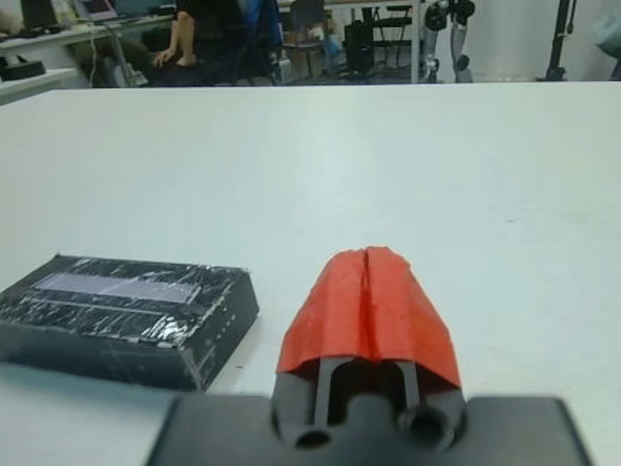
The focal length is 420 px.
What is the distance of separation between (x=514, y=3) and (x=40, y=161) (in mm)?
2486

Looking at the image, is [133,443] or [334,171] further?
[334,171]

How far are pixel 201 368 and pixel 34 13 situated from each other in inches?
114.06

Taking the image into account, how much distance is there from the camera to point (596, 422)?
4.88 inches

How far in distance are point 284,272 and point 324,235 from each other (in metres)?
0.045

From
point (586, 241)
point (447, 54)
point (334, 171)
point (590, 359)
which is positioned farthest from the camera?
point (447, 54)

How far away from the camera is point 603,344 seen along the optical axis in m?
0.155

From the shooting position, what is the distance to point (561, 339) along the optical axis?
16.0cm

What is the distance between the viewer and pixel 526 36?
2302 mm

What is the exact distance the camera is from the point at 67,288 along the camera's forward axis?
0.690 ft

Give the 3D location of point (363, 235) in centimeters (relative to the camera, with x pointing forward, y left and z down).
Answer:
(26.5, -3.3, 0.2)

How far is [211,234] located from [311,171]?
116mm

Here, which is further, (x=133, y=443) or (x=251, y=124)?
(x=251, y=124)

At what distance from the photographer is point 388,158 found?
0.381 meters

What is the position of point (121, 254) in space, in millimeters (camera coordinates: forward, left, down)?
(286, 118, 15)

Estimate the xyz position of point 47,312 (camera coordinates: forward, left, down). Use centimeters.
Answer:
(19.3, 11.2, 3.5)

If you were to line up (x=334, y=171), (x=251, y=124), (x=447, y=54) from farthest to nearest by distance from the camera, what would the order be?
(x=447, y=54)
(x=251, y=124)
(x=334, y=171)

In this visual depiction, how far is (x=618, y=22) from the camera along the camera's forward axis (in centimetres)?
192.5

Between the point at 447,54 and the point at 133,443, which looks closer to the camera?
the point at 133,443

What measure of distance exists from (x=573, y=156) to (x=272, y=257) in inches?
10.19

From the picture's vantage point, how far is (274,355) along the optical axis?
18.0 centimetres

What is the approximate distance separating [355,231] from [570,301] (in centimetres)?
13.2

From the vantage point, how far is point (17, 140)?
23.22 inches
